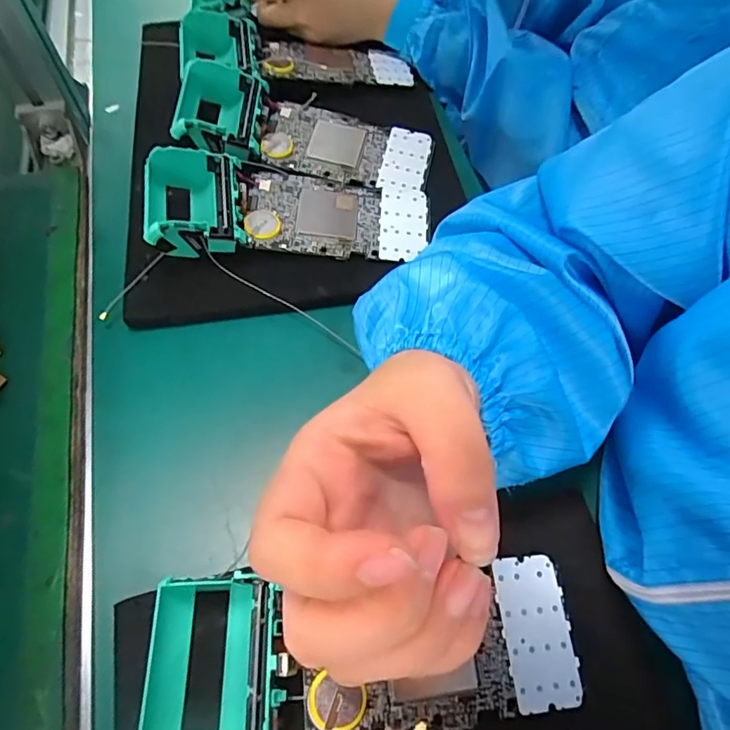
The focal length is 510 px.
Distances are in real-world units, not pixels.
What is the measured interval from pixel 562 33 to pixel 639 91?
0.344 ft

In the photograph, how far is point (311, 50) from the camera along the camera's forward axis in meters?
0.46

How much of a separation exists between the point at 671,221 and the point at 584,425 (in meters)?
0.10

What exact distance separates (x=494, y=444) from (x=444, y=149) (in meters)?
0.29

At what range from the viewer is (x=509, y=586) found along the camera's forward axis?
0.25 m

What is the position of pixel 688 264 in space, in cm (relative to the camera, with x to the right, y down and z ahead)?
(14.5, -4.5, 22.9)

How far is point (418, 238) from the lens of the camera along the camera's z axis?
0.37 metres

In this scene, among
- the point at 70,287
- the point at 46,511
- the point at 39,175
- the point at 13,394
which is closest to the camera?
the point at 46,511

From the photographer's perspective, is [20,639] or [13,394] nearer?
[20,639]

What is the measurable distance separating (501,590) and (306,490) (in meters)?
0.16

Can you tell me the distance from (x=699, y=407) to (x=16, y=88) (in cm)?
48.0

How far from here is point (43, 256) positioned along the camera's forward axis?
34.4 centimetres

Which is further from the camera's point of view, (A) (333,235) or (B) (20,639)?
(A) (333,235)

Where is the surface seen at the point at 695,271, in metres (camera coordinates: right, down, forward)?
(0.149, -0.042, 0.230)

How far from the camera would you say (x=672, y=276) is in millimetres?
235

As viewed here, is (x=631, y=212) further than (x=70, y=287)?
No

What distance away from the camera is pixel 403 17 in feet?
1.47

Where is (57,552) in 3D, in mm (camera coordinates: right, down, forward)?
(-153, 93, 253)

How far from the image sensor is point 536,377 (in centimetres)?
21.0

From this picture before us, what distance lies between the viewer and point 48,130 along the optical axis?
1.278 ft

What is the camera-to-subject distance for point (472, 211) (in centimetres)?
31.5

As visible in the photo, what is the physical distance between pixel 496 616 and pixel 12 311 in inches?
13.12

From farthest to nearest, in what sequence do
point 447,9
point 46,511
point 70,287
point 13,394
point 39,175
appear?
point 447,9 > point 39,175 > point 70,287 > point 13,394 > point 46,511
